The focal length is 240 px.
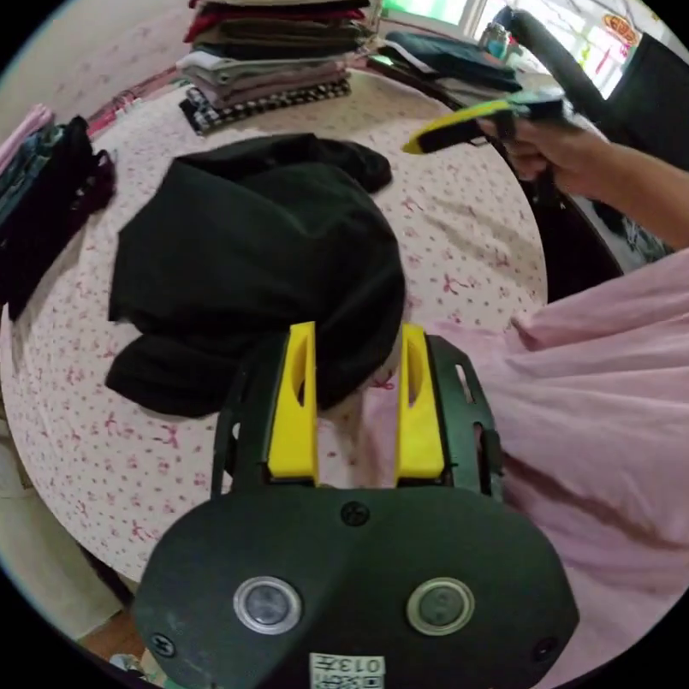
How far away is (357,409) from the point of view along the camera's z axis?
28.5cm

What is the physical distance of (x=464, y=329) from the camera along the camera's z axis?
31.9 cm

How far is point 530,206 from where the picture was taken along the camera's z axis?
1.362ft

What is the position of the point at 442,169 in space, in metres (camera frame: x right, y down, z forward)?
(0.199, -0.359, 0.389)

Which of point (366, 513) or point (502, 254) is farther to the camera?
point (502, 254)

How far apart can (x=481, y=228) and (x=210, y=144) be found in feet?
1.92

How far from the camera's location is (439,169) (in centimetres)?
38.7

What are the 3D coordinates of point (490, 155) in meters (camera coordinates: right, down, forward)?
(0.375, -0.482, 0.427)

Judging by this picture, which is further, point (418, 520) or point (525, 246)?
point (525, 246)

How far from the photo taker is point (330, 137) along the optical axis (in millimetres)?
378

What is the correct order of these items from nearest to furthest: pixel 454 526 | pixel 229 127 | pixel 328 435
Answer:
1. pixel 454 526
2. pixel 328 435
3. pixel 229 127

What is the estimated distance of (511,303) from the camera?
342mm

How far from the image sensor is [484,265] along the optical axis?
350mm

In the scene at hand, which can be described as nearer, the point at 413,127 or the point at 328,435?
the point at 328,435

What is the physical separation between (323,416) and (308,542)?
239 millimetres

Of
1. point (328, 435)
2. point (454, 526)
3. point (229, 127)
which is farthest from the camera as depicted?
point (229, 127)

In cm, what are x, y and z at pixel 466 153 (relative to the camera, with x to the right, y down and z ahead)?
(28.8, -45.0, 41.3)

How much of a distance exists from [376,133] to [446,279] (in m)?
0.37

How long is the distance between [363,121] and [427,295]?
0.45 meters

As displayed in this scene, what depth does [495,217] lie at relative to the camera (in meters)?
0.38

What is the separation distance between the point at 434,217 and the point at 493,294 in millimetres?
164

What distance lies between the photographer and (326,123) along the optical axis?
38.8 centimetres

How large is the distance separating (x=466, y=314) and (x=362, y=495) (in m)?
0.34
